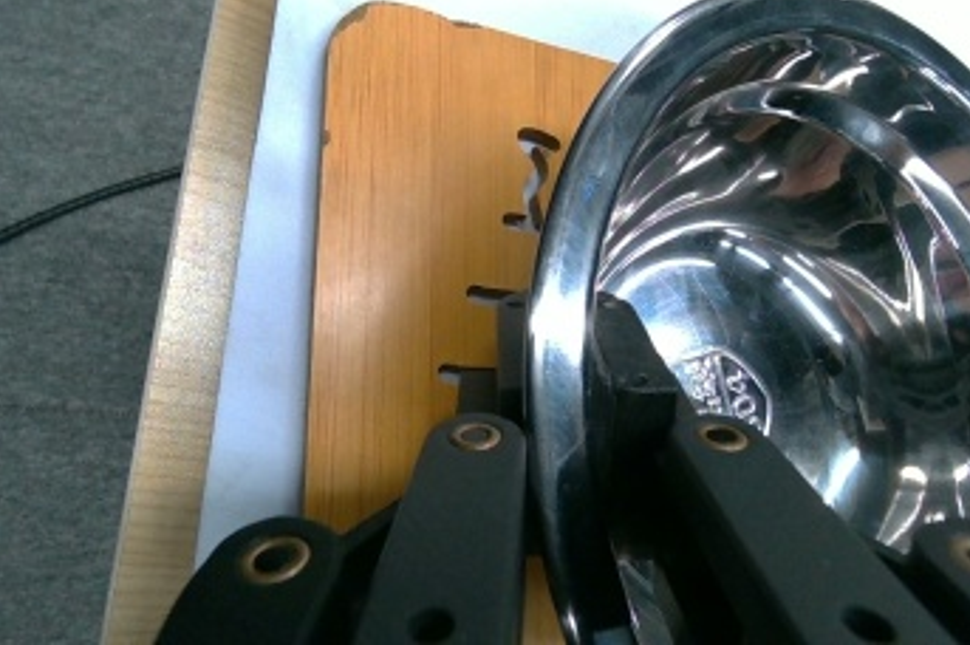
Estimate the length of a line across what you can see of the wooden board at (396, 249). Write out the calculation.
Real span ~ 9.6 cm
Edge pixels: (305, 488), (480, 30)
Apparent span = sqrt((480 - 305)**2 + (488 - 30)**2) = 490 px
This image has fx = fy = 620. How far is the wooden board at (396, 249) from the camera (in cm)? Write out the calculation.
Distance = focal length * real span / apparent span = 620 * 9.6 / 490 = 12.1 cm
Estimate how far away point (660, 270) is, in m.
0.127
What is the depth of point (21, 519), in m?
0.658
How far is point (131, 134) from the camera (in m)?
0.769
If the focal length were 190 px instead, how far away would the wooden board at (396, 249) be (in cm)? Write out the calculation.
Distance = focal length * real span / apparent span = 190 * 9.6 / 490 = 3.7 cm
